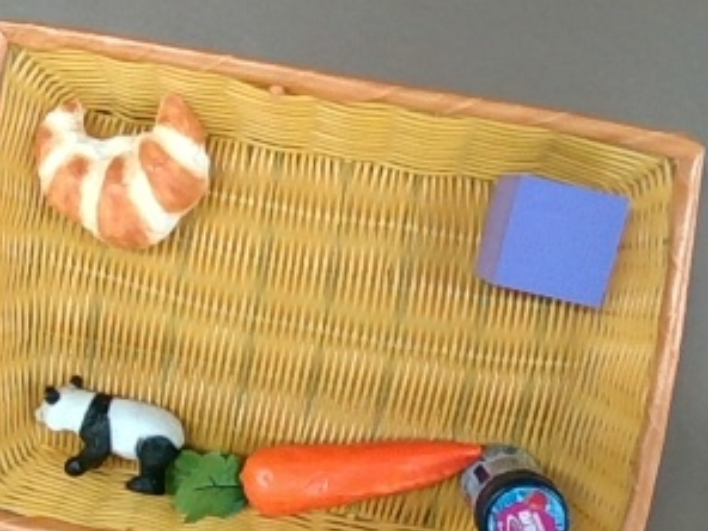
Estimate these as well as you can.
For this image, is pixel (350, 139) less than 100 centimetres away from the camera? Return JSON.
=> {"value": true}
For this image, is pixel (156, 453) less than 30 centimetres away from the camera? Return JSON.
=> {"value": false}
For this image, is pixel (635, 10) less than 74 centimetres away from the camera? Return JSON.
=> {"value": true}
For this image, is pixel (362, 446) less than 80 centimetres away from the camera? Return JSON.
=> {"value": true}
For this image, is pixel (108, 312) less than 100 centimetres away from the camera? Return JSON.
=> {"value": true}
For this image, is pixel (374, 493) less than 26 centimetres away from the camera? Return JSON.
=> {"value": false}
